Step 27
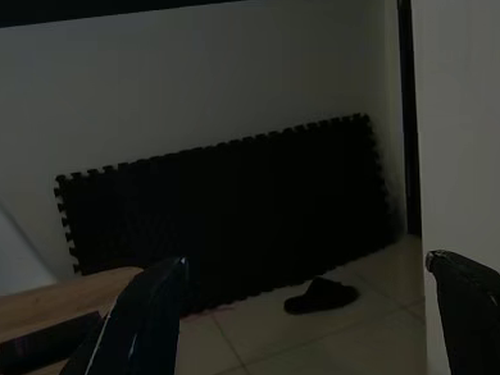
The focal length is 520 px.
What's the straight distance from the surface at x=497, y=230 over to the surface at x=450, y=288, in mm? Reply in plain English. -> As the crow flies, the surface at x=497, y=230 to the surface at x=450, y=288 is 414 millimeters.
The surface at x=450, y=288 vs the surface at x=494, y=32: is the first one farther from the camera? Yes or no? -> No.
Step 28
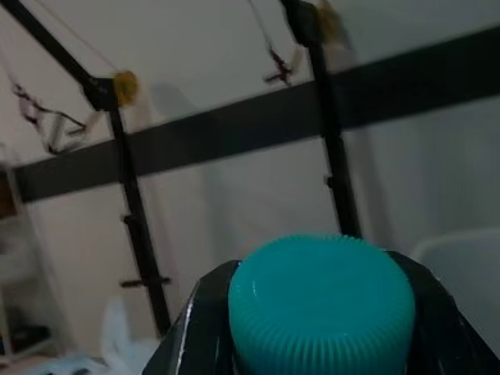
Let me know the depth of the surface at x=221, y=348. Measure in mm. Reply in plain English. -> Measured from the camera, the surface at x=221, y=348 is 77 millimeters away.
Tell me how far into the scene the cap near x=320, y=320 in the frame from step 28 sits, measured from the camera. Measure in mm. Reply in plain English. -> Seen from the camera, the cap near x=320, y=320 in the frame from step 28 lies at a depth of 76 millimeters.
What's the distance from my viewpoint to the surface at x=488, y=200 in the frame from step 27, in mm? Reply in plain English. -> The camera sees the surface at x=488, y=200 in the frame from step 27 at a depth of 467 millimeters.
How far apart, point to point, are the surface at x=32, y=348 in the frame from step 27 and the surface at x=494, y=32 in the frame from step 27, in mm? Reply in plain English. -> The distance separating the surface at x=32, y=348 in the frame from step 27 and the surface at x=494, y=32 in the frame from step 27 is roughly 446 millimeters.
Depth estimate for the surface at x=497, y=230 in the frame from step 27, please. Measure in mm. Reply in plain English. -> The distance from the camera to the surface at x=497, y=230 in the frame from step 27 is 467 millimeters.
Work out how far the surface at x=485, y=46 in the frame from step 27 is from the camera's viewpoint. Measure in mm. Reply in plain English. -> Seen from the camera, the surface at x=485, y=46 in the frame from step 27 lies at a depth of 430 millimeters.
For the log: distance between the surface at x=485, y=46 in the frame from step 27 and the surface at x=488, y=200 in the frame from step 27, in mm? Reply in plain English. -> distance from the surface at x=485, y=46 in the frame from step 27 to the surface at x=488, y=200 in the frame from step 27 is roughly 138 millimeters
